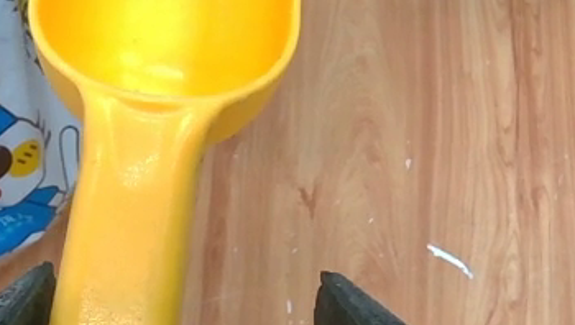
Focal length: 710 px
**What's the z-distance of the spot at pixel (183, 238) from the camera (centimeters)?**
12.3

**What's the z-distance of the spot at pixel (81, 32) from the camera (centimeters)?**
16.1

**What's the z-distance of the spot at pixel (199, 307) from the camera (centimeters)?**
47.4

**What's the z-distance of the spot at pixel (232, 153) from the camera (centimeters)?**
51.3

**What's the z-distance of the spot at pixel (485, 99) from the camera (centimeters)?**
50.2

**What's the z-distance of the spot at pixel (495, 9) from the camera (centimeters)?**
52.7

